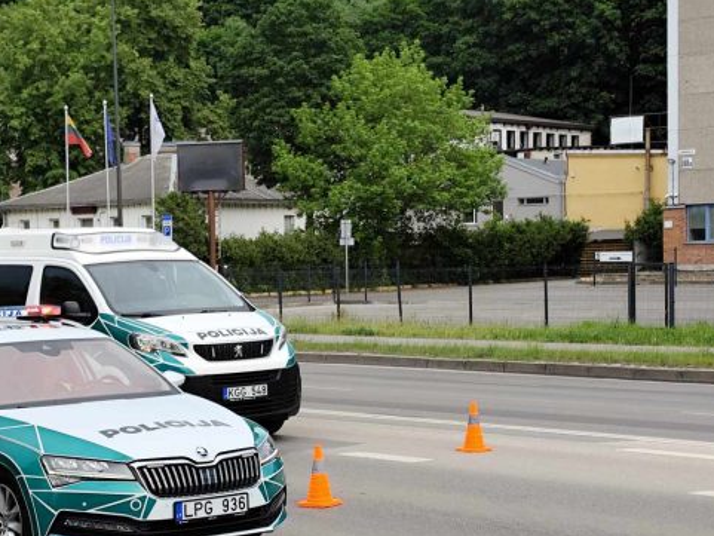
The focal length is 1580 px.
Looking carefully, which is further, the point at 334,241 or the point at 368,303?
the point at 334,241

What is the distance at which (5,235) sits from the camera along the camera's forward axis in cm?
1824

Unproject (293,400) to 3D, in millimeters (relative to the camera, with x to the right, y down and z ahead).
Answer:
(-635, 1317, 15705)

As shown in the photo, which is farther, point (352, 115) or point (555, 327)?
point (352, 115)

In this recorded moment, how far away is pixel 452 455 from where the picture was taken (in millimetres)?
14590

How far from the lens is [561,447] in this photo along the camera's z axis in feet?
49.5

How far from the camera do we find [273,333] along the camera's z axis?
51.3 ft

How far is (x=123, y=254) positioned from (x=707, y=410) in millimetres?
7335

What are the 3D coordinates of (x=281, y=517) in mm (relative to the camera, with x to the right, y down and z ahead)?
(-460, 1521, 9581)

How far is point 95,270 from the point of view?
16.6 metres

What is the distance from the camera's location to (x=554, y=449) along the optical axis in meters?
15.0

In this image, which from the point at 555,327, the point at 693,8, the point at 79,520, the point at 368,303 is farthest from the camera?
the point at 693,8

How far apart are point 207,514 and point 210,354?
241 inches

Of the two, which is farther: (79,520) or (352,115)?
(352,115)

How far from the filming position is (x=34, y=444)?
355 inches

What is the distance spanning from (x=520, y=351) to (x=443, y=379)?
11.6 feet

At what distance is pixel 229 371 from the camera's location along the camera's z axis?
15189 mm

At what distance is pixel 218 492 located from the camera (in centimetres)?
917

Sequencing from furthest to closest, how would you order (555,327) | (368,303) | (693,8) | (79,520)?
1. (693,8)
2. (368,303)
3. (555,327)
4. (79,520)

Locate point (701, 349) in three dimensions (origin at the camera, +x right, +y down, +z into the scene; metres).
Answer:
(5.86, 1.40, 27.39)

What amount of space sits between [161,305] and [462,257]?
182 ft

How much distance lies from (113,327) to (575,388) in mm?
9536

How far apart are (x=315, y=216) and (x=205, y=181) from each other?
94.9ft
